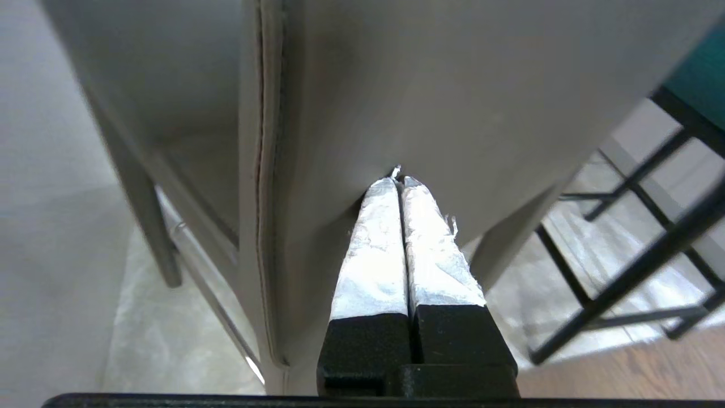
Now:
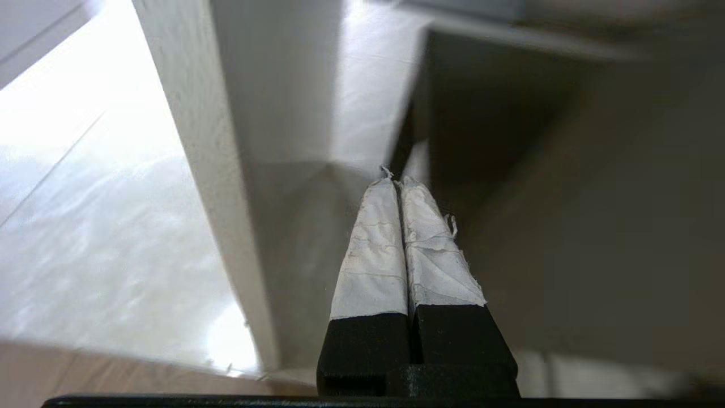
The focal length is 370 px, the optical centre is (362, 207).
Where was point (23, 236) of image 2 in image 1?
out of view
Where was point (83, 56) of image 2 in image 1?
out of view
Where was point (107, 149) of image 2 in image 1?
out of view
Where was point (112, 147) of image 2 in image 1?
out of view
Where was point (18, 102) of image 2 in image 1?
out of view
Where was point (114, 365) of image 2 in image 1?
out of view
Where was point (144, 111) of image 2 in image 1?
out of view
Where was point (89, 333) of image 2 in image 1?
out of view
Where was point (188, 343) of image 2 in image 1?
out of view
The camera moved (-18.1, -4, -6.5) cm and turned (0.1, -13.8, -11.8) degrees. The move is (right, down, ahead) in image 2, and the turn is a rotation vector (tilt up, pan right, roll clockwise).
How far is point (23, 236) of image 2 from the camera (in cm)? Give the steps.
Same point in image 1: out of view, so can't triangulate
Depth by eye ~ 83.3 cm
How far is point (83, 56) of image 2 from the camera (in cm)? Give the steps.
Same point in image 1: out of view, so can't triangulate
Depth by eye ~ 124.5 cm
